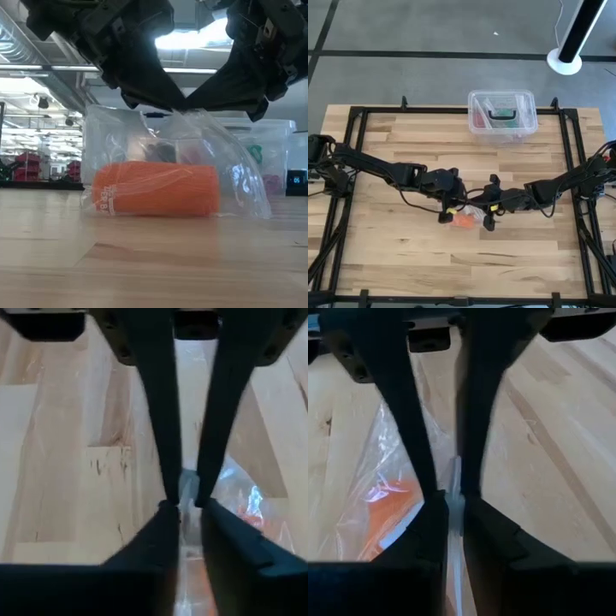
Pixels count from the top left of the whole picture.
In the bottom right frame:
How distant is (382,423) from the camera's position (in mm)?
323

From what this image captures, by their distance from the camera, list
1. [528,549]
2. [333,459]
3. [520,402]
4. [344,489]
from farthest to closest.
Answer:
[520,402], [333,459], [344,489], [528,549]

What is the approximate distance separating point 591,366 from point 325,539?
0.37 meters

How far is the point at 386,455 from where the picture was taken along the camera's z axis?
28.8cm

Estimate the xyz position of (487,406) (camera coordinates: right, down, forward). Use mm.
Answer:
(9, -21, 106)

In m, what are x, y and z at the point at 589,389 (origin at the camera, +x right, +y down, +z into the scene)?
(0.146, -0.084, 0.341)

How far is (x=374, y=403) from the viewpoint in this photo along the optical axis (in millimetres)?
352

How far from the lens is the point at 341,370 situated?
16.43 inches

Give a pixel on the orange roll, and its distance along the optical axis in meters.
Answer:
(395,509), 0.242 meters

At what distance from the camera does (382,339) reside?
0.09m

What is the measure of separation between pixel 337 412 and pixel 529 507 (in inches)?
10.31

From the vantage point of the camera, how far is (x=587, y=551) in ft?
0.69

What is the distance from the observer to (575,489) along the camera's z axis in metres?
0.25

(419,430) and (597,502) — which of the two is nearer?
(419,430)

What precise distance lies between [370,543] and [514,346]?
18.3 centimetres

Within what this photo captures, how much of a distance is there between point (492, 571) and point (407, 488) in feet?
0.64

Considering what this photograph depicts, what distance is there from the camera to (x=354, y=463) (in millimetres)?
281

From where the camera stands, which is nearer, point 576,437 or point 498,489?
point 498,489
